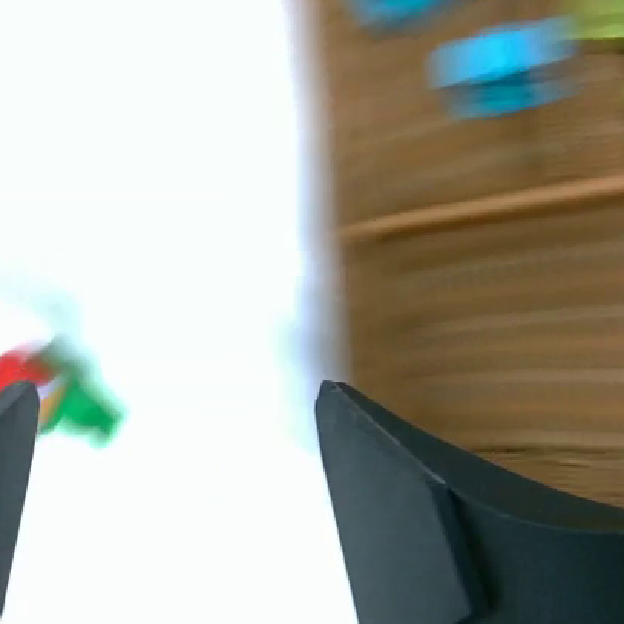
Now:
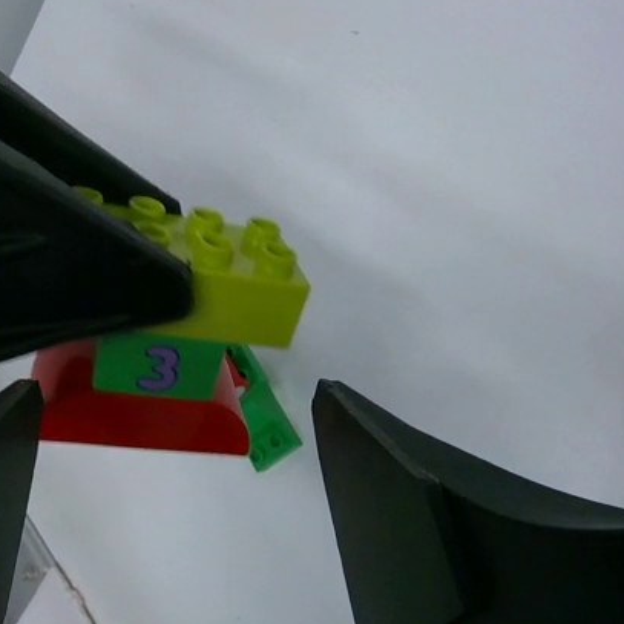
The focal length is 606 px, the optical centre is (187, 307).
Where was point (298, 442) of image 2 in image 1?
[121, 417]
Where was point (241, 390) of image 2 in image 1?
[50, 387]
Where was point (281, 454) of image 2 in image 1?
[107, 429]
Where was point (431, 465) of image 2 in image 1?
on the gripper
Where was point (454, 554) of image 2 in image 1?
on the gripper
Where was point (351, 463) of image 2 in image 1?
on the gripper
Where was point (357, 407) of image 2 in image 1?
on the gripper
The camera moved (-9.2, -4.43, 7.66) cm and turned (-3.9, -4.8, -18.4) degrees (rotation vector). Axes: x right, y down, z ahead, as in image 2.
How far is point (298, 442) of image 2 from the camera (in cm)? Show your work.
Same point in image 1: (121, 417)
Lens distortion: small
Corrected for the turn = (121, 417) rotated by (3.9, 4.8, 18.4) degrees = (147, 357)
Parallax in x = 147 - 298 = -151 px
Pixels from centre = 147 - 187 = -40 px
Depth = (focal length * move right - pixels from centre * move ahead) / parallax = (606 * (-9.2) - (-40) * 7.66) / (-151) = (-5575.2 - (-306.4)) / (-151) = -5268.8 / (-151) = 34.9 cm
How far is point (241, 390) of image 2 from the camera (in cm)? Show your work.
Same point in image 1: (50, 387)
Lens distortion: small
Corrected for the turn = (50, 387) rotated by (3.9, 4.8, 18.4) degrees = (91, 307)
Parallax in x = 91 - 241 = -150 px
Pixels from centre = 91 - 187 = -96 px
Depth = (focal length * move right - pixels from centre * move ahead) / parallax = (606 * (-9.2) - (-96) * 7.66) / (-150) = (-5575.2 - (-735.36)) / (-150) = -4839.84 / (-150) = 32.3 cm
